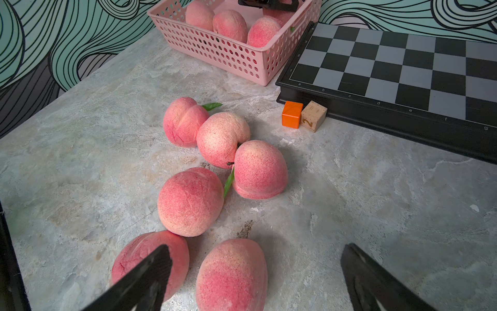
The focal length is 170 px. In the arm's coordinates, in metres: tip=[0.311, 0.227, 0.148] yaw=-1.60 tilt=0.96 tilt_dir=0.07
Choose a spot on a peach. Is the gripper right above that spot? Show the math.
Peach: pixel (232, 279)
Spot straight below the gripper: (270, 253)
Error right in the image ≈ -0.033 m
Error up in the image ≈ -0.020 m
Image right, in the arm's axes = (cos(yaw), sin(yaw)) = (cos(-1.60), sin(-1.60)) = (-0.029, -1.000)
Image up, in the arm's axes = (-sin(yaw), cos(yaw)) = (1.000, -0.029)
Move = error right · image right + error up · image up = -0.033 · (-0.029, -1.000) + (-0.020) · (1.000, -0.029) = (-0.019, 0.034) m
Goal = tip + move = (0.311, 0.227) + (-0.019, 0.034) = (0.292, 0.261) m
Length of the move = √((-0.019)² + 0.034²) = 0.039 m
Lined up (within 0.02 m)? 0.039 ≥ 0.02, so no
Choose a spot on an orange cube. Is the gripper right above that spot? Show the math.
Orange cube: pixel (292, 110)
Spot straight below the gripper: (270, 253)
Error right in the image ≈ 0.045 m
Error up in the image ≈ 0.190 m
Image right, in the arm's axes = (cos(yaw), sin(yaw)) = (cos(-1.60), sin(-1.60)) = (-0.029, -1.000)
Image up, in the arm's axes = (-sin(yaw), cos(yaw)) = (1.000, -0.029)
Move = error right · image right + error up · image up = 0.045 · (-0.029, -1.000) + 0.190 · (1.000, -0.029) = (0.189, -0.051) m
Goal = tip + move = (0.311, 0.227) + (0.189, -0.051) = (0.500, 0.176) m
Length of the move = √(0.189² + (-0.051)²) = 0.196 m
Lined up (within 0.02 m)? 0.196 ≥ 0.02, so no
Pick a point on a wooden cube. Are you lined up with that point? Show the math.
Wooden cube: pixel (313, 113)
Spot straight below the gripper: (270, 253)
Error right in the image ≈ 0.076 m
Error up in the image ≈ 0.180 m
Image right, in the arm's axes = (cos(yaw), sin(yaw)) = (cos(-1.60), sin(-1.60)) = (-0.029, -1.000)
Image up, in the arm's axes = (-sin(yaw), cos(yaw)) = (1.000, -0.029)
Move = error right · image right + error up · image up = 0.076 · (-0.029, -1.000) + 0.180 · (1.000, -0.029) = (0.178, -0.081) m
Goal = tip + move = (0.311, 0.227) + (0.178, -0.081) = (0.489, 0.146) m
Length of the move = √(0.178² + (-0.081)²) = 0.196 m
Lined up (within 0.02 m)? 0.196 ≥ 0.02, so no
